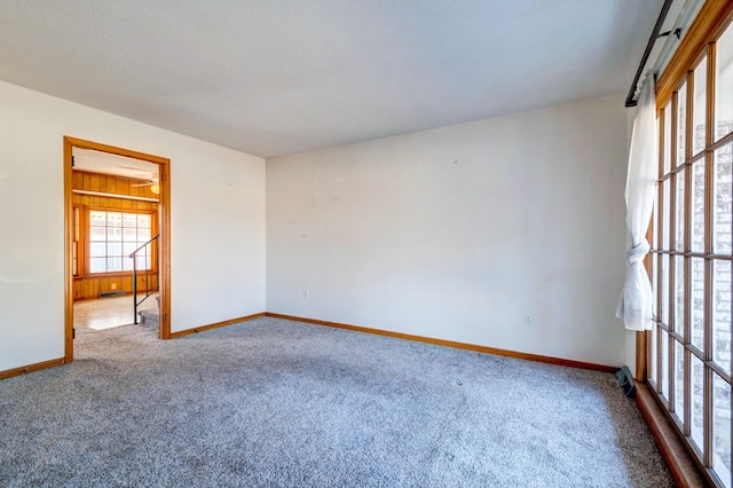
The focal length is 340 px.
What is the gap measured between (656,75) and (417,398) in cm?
266

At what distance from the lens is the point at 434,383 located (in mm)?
2693

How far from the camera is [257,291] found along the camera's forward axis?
16.5 ft

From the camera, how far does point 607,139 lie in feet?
9.58

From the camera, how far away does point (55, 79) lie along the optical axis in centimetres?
265

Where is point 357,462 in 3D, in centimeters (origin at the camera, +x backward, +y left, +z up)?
(-171, 4, -111)

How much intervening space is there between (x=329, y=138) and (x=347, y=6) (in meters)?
2.32

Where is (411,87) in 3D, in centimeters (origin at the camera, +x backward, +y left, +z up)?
(-276, -37, 128)

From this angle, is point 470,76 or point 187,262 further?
point 187,262

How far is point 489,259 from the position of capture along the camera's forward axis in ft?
11.2

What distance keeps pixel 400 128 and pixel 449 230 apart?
1.26m

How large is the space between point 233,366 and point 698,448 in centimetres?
311

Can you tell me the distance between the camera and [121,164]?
5453 mm

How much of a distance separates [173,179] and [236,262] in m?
1.36

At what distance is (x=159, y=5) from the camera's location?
1.81 metres

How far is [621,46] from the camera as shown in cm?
216

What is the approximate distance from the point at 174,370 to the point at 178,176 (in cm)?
224

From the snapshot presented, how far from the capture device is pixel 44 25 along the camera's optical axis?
78.0 inches

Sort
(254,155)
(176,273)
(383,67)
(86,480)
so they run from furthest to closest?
(254,155) > (176,273) > (383,67) > (86,480)

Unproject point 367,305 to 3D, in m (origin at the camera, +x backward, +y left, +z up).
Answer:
(-4.23, -0.01, -0.77)

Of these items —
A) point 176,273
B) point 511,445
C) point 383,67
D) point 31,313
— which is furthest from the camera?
point 176,273

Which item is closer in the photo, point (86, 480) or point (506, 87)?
point (86, 480)

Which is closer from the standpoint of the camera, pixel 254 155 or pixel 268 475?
pixel 268 475
